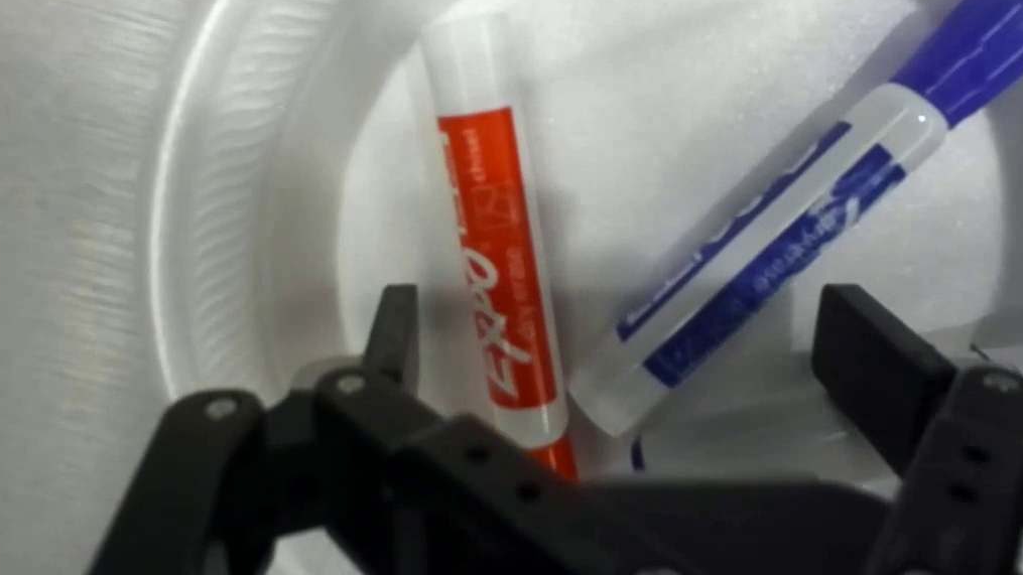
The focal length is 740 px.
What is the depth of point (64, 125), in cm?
16.5
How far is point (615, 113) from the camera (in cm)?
16.3
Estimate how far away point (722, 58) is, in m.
0.161
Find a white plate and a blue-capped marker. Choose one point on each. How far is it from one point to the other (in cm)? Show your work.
White plate: pixel (256, 133), depth ≈ 15.5 cm
Blue-capped marker: pixel (789, 233), depth ≈ 14.8 cm
Difference across the image ≈ 11.1 cm
Depth difference = 15.5 − 14.8 = 0.7 cm
Distance = √(difference across the image² + depth difference²) = √(11.1² + 0.7²) = 11.1 cm
